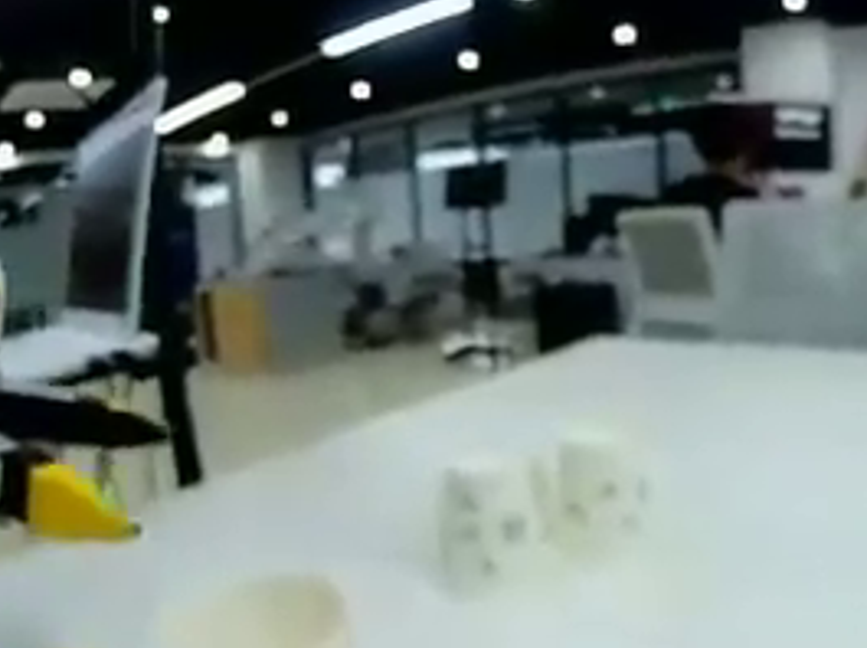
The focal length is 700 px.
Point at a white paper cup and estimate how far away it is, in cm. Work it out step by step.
Pixel: (603, 482)
Edges: (601, 433), (601, 551)
Span in the image = 551 - 433 = 118 px
Actual span ≈ 7.9 cm
Depth = focal length * actual span / span in the image = 700 * 7.9 / 118 = 46.9 cm
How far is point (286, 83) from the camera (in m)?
5.31
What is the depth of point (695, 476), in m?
0.59
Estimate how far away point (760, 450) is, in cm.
64.0
